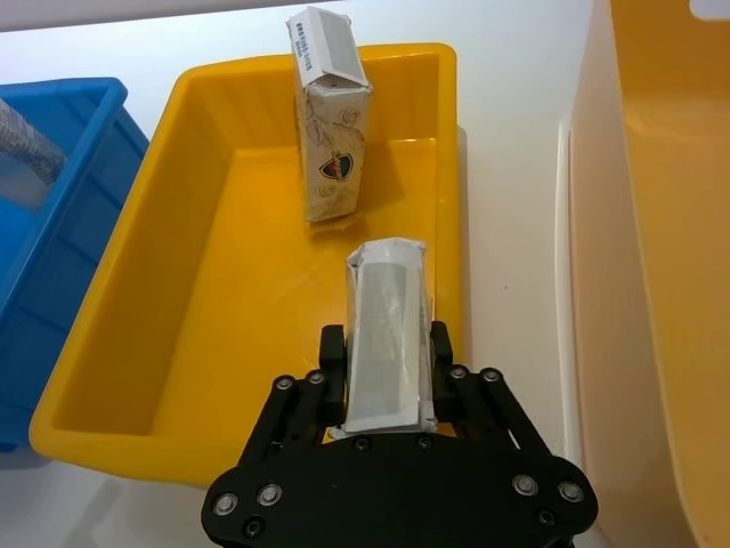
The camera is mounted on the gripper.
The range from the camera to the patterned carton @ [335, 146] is 0.235 m.
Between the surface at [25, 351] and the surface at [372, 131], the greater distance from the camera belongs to the surface at [372, 131].
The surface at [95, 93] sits 0.297 m from the camera.
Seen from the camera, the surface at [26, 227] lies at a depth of 0.338 m.
